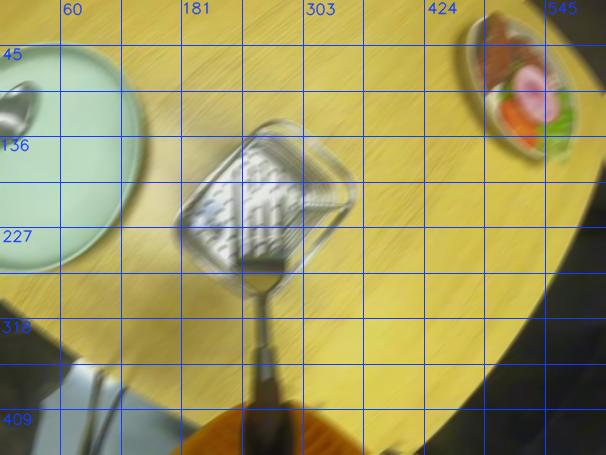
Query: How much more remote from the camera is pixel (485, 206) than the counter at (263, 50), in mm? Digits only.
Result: 63
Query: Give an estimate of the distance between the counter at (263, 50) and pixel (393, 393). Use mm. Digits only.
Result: 394
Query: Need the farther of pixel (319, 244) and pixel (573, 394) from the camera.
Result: pixel (573, 394)
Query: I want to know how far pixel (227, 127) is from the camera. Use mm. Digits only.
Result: 294
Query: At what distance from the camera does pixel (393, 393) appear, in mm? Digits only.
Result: 344
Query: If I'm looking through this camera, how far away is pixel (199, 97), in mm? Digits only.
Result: 287
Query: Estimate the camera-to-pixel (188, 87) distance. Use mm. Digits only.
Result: 284
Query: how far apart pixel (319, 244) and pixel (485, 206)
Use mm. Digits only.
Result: 189
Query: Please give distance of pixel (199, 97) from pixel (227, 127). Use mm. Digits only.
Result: 39
